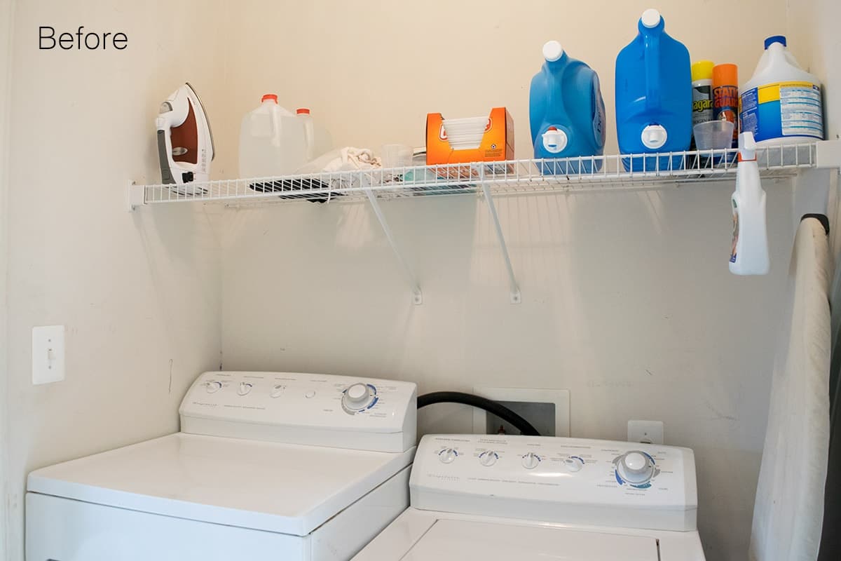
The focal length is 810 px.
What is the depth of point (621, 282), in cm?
198.5
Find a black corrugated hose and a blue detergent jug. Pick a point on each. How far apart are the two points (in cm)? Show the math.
Black corrugated hose: pixel (480, 404), depth ≈ 202.9 cm
Blue detergent jug: pixel (654, 97), depth ≈ 164.0 cm
Offset in the image plane ≈ 75.3 cm
Depth offset = 202.9 - 164.0 = 38.9 cm
Straight-line distance = sqrt(offset in the image plane^2 + depth offset^2) = sqrt(75.3^2 + 38.9^2) = 84.8 cm
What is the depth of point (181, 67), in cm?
220.0
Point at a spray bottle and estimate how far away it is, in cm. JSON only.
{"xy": [748, 214], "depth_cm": 154.8}
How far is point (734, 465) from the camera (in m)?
1.897
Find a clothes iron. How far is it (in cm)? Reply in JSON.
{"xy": [184, 142], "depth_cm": 204.6}
